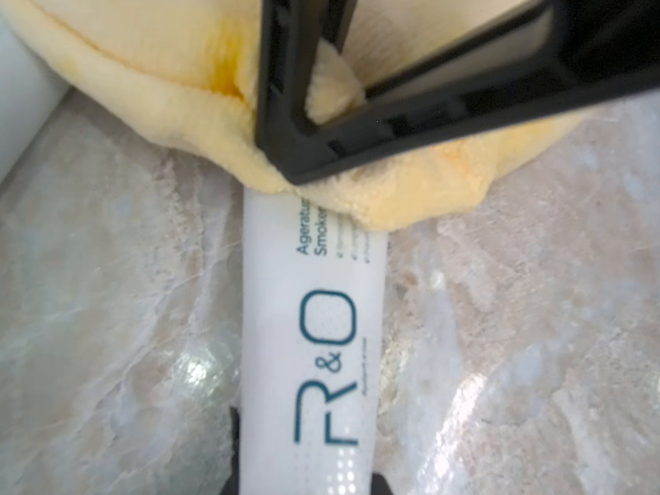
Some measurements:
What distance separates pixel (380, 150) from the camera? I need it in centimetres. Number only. 7.7
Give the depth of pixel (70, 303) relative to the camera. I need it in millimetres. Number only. 101
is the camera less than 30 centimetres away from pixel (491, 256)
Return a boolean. true
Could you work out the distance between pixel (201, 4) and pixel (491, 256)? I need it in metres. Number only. 0.103
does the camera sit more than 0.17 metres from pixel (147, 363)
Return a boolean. false
